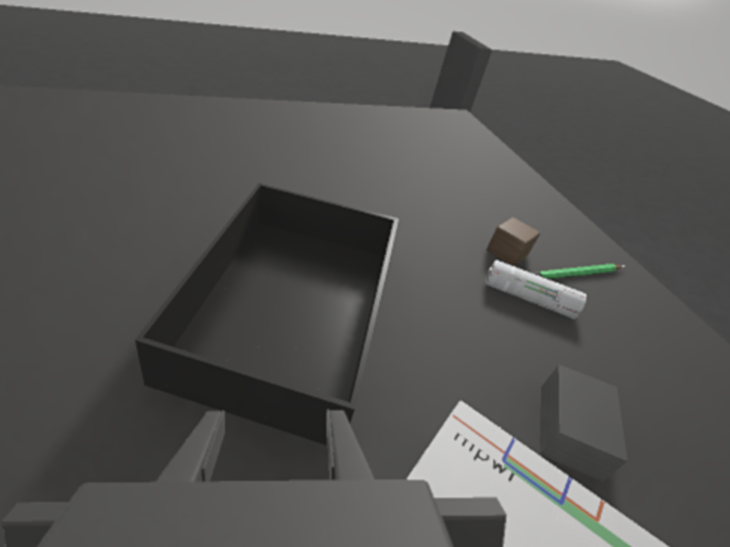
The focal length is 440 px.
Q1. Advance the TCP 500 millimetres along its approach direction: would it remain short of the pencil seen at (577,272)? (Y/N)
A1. N.

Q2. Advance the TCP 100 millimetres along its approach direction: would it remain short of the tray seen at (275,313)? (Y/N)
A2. Y.

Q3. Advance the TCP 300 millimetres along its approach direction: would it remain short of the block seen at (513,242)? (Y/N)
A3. N.

